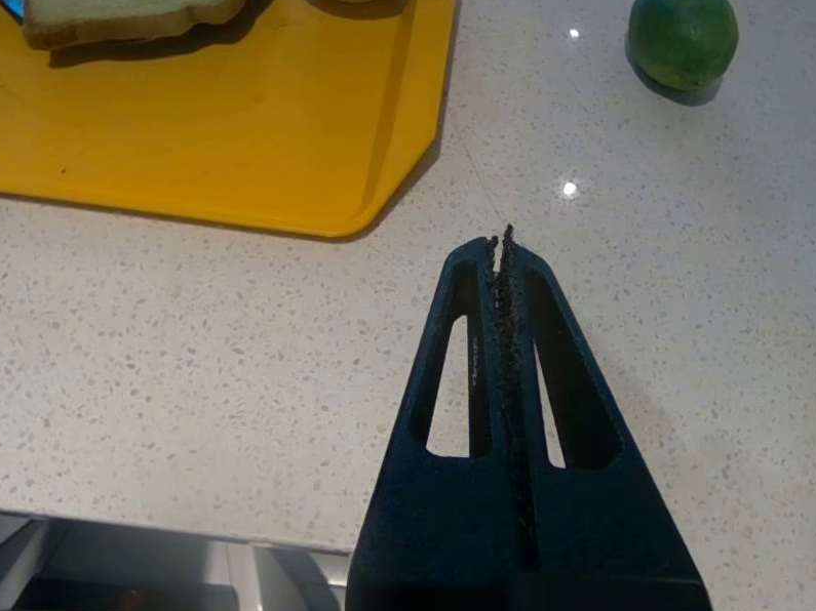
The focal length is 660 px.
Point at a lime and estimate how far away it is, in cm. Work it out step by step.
Location: (680, 21)
Opposite edges: (632, 6), (732, 56)
Span in pixels = sqrt((732 - 632)^2 + (56 - 6)^2) = 112 px
True span ≈ 6.8 cm
Distance = focal length * true span / span in pixels = 660 * 6.8 / 112 = 40.1 cm
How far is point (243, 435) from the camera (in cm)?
31.8
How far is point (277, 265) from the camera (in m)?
0.354
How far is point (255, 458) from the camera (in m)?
0.314
